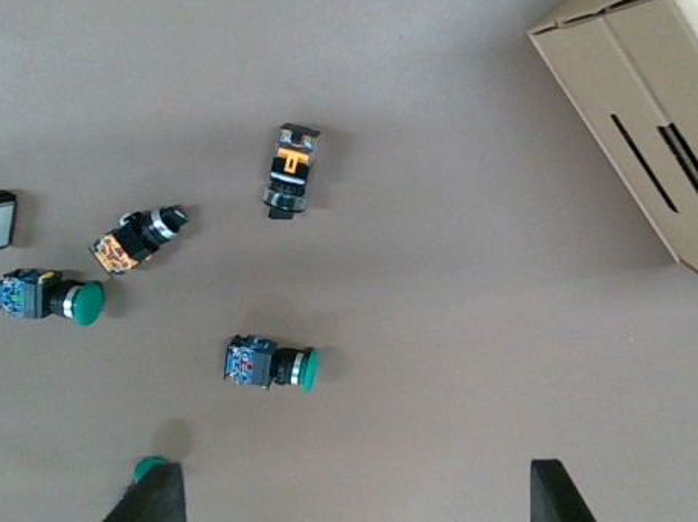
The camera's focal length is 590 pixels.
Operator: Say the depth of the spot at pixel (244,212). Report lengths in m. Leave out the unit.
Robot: 0.513
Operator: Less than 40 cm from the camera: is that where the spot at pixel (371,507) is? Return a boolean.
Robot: false
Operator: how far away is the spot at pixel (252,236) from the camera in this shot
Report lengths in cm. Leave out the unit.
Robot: 51.9
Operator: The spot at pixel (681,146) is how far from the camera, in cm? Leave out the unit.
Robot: 31.4
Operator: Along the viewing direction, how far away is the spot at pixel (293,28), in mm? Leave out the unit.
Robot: 466
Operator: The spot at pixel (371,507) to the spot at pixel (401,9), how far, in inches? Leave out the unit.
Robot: 18.4
